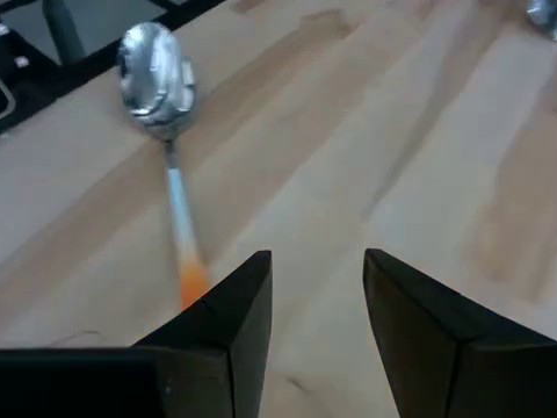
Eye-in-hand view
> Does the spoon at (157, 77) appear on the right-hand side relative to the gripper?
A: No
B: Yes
A
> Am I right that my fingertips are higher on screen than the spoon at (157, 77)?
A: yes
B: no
B
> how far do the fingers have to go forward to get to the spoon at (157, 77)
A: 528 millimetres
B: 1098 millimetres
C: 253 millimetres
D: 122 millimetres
D
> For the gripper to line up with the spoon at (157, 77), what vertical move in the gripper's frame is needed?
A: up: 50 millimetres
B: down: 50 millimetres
A
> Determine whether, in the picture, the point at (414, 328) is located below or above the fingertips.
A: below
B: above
A
